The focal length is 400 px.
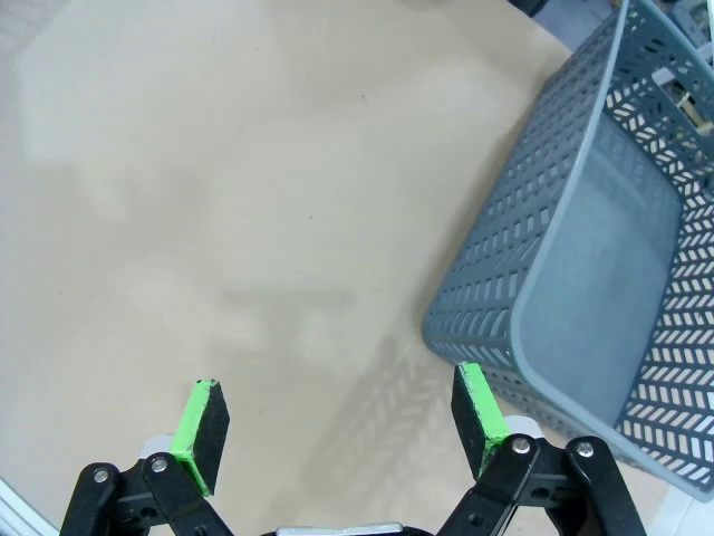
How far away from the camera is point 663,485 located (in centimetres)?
29.2

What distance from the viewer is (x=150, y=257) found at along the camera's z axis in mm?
234

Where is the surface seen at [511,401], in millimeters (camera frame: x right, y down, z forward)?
(103, 81, 250)

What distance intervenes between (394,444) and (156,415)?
154 millimetres

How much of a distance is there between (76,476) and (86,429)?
3.9cm

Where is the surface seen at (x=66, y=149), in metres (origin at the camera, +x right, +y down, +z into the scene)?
(-0.208, -0.093, 0.228)

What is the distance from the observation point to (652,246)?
0.311 meters

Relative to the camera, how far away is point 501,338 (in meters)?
0.146

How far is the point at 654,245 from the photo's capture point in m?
0.312

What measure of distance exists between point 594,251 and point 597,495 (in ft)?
0.891

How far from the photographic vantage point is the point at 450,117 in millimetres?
285

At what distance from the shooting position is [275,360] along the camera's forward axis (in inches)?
9.54

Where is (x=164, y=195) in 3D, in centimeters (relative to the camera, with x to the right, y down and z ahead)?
(-12.4, -5.4, 24.0)

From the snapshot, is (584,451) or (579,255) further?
(579,255)

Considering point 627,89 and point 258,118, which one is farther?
point 627,89

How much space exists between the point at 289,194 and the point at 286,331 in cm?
8.6

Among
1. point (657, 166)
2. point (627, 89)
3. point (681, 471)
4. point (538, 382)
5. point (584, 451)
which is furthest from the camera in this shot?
point (657, 166)

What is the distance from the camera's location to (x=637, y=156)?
320mm

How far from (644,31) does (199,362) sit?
0.405m

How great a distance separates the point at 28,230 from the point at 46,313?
6.1 cm

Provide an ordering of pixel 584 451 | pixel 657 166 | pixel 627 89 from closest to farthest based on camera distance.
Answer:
pixel 584 451 < pixel 627 89 < pixel 657 166

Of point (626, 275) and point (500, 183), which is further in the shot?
point (626, 275)

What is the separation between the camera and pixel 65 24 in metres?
0.234
